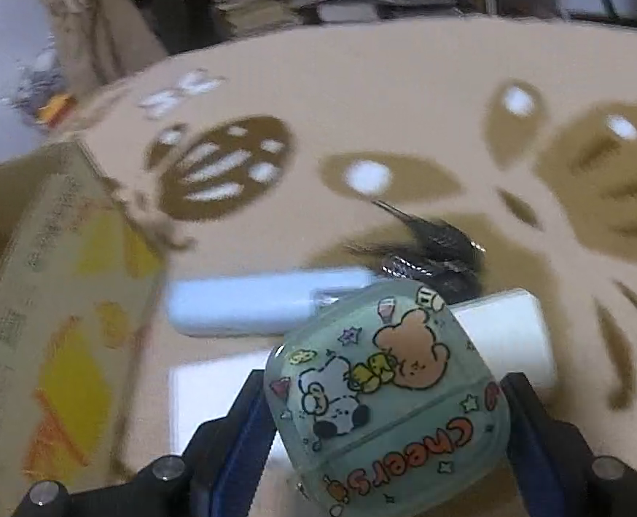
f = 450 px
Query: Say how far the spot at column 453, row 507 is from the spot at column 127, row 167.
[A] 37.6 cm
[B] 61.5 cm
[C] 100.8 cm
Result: A
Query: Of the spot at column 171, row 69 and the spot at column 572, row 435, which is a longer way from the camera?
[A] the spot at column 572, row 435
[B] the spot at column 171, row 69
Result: B
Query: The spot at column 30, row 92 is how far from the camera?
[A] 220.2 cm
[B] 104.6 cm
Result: B
